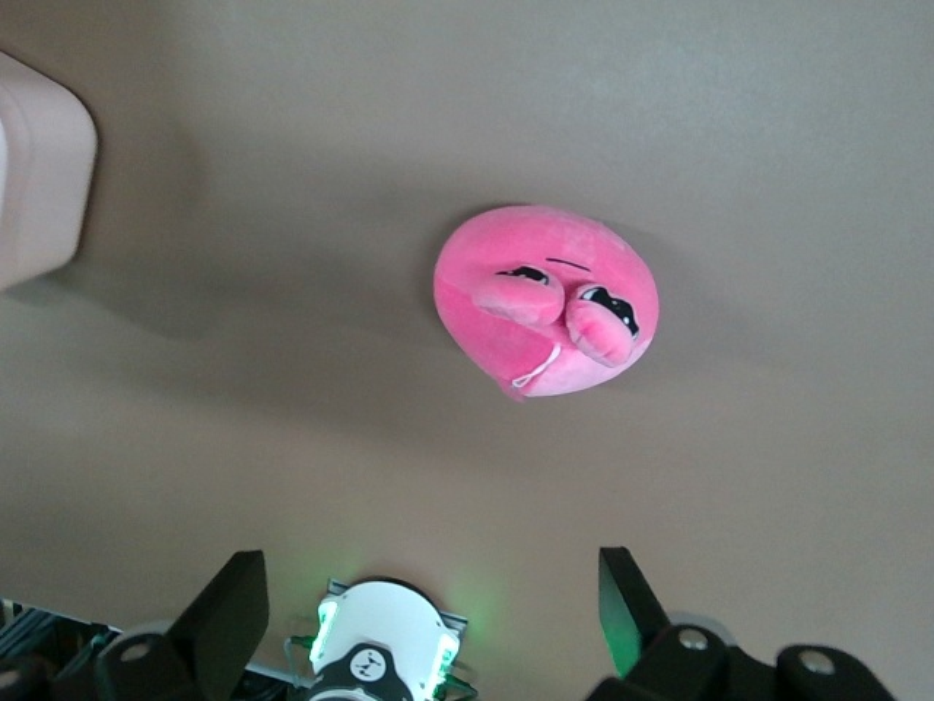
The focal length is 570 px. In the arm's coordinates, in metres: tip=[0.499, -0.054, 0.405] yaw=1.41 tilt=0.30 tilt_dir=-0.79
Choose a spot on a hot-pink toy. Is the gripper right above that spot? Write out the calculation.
Hot-pink toy: at (546, 298)
Spot straight below the gripper: (511, 326)
Offset right in the picture ≈ 0.021 m
Offset up in the picture ≈ 0.021 m
Picture right, in the arm's axes = (cos(yaw), sin(yaw)) = (cos(1.41), sin(1.41)) = (0.160, 0.987)
Picture up, in the arm's axes = (-sin(yaw), cos(yaw)) = (-0.987, 0.160)
Move = offset right × picture right + offset up × picture up = 0.021 × (0.160, 0.987) + 0.021 × (-0.987, 0.160) = (-0.017, 0.024) m
Goal = tip + move = (0.499, -0.054) + (-0.017, 0.024) = (0.482, -0.030) m
Length of the move = √((-0.017)² + 0.024²) = 0.029 m
Lined up (within 0.02 m)? 0.029 ≥ 0.02, so no
